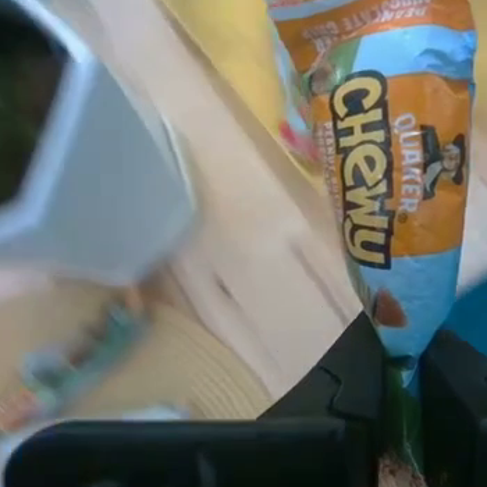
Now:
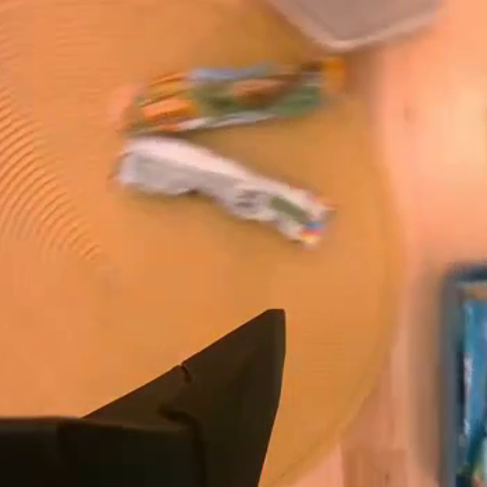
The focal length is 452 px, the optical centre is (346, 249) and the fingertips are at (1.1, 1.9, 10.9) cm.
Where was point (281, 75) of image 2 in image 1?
[92, 326]
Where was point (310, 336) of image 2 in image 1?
out of view
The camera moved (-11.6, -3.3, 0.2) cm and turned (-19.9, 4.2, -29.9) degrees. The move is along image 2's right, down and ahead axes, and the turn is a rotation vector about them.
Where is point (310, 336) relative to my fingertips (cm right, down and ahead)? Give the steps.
Match in image 1: out of view, so can't triangulate
Estimated depth ≈ 28.9 cm
Right of the camera = (x - centre x) * depth / focal length = (310 - 346) * 28.9 / 452 = -2.3 cm
Down from the camera = (y - centre y) * depth / focal length = (336 - 249) * 28.9 / 452 = 5.6 cm
Offset = (right, down, depth) - fingertips = (-2.3, 5.6, 28.9) - (1.1, 1.9, 10.9) = (-3.4, 3.7, 18.0) cm
If I closed now, would that point be between the fingertips? no
